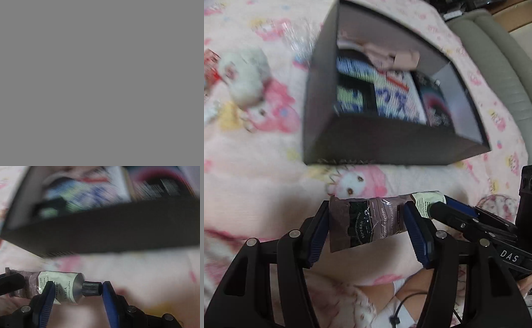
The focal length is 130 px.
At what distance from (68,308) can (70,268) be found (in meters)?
0.06

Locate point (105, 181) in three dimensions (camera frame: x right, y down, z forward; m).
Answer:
(0.014, -0.116, 0.209)

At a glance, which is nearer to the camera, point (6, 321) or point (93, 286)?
point (6, 321)

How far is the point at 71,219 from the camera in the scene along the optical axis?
118 mm

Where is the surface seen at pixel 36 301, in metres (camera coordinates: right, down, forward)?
(-0.044, 0.039, 0.079)

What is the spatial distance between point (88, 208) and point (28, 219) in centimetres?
16.2

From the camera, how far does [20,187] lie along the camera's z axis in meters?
0.19

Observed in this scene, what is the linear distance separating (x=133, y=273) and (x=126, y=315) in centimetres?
9.7

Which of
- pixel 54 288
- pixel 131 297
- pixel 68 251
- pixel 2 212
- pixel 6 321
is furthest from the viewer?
pixel 2 212

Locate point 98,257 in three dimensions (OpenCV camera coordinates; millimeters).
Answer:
(-1, 16, 190)

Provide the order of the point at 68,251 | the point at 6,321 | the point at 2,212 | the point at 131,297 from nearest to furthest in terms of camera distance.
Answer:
the point at 6,321 < the point at 131,297 < the point at 68,251 < the point at 2,212

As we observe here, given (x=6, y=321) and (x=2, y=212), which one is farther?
(x=2, y=212)

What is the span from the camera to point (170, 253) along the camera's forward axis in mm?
164

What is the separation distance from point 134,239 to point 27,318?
0.13m

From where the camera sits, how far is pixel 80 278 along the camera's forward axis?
0.12 metres

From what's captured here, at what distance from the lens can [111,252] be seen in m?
0.19

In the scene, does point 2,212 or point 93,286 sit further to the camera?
point 2,212

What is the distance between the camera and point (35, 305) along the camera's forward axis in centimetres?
7.4

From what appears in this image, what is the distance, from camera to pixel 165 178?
6.93 inches

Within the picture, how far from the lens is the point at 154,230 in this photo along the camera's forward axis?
130 mm

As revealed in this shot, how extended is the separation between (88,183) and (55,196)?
7.4cm

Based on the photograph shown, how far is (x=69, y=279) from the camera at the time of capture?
11.6 centimetres

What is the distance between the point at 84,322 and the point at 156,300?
9.8 cm
